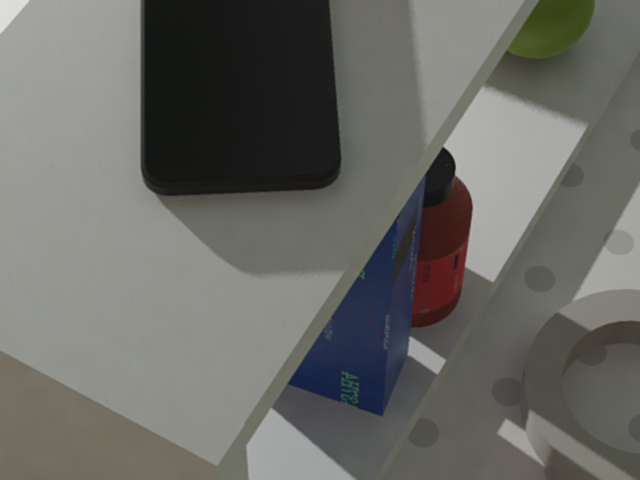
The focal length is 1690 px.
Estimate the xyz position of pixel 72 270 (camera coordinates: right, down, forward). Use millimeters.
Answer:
(-89, 11, 608)

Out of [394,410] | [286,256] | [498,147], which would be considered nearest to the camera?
[286,256]

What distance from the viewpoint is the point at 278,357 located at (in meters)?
0.589

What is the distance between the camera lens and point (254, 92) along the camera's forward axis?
64.2cm

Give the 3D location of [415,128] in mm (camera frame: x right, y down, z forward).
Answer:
(36, -42, 643)

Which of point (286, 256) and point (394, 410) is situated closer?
point (286, 256)

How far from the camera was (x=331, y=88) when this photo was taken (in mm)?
643

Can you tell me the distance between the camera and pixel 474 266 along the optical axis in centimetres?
90.2

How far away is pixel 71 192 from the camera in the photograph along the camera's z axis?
0.626 metres

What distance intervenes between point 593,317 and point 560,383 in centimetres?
4.4

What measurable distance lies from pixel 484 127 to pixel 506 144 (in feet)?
0.054

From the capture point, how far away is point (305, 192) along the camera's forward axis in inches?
24.68

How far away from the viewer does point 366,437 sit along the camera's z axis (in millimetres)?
847

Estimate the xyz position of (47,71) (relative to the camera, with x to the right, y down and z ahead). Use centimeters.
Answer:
(-10.6, -6.5, 65.7)

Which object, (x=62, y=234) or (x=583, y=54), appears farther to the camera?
(x=583, y=54)

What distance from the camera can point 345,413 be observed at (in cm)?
85.4

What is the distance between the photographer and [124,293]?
1.978 feet

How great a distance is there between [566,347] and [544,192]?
10.1cm

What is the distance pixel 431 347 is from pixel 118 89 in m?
0.284

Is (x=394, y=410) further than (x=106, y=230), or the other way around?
(x=394, y=410)

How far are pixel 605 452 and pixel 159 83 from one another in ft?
1.062

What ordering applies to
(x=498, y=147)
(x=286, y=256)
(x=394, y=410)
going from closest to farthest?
(x=286, y=256)
(x=394, y=410)
(x=498, y=147)

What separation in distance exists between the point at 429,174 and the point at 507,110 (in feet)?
0.562
